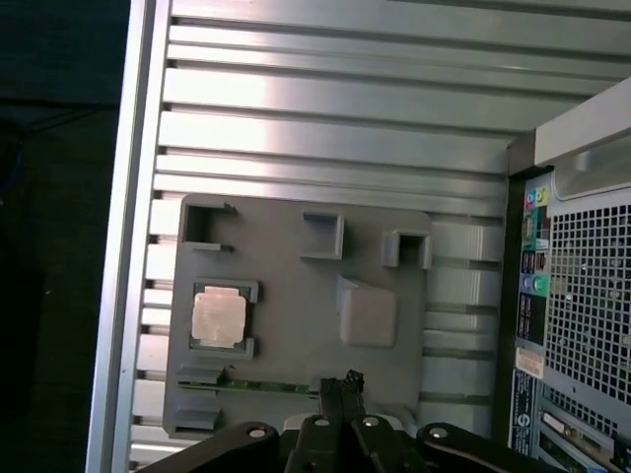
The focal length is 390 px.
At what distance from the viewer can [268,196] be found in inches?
13.53

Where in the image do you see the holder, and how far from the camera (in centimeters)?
[287,286], 33.5 centimeters

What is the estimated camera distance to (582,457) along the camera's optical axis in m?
0.254

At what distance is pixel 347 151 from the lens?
0.345 meters

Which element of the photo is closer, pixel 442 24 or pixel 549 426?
pixel 549 426

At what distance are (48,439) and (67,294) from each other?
0.441m

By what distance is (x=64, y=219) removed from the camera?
3.854ft

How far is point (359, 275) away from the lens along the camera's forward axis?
1.102 feet

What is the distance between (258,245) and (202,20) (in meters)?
0.211

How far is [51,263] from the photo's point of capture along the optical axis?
3.837 feet

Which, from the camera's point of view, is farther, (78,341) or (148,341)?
(78,341)

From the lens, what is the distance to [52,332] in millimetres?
1161

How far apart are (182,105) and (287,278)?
18.0 cm

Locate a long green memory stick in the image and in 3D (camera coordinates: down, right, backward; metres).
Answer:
(267, 387), at (0.120, -0.038, -0.320)

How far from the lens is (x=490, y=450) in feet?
0.327

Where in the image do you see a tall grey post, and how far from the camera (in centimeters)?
[367,313], 19.6 centimeters

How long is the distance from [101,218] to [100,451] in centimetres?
98.8

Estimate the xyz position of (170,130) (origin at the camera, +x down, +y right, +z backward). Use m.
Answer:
(-0.099, -0.128, -0.346)

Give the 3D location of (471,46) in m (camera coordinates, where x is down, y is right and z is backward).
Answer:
(-0.175, 0.141, -0.347)

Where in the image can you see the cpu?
(219, 317)

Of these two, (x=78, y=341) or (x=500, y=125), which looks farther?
(x=78, y=341)
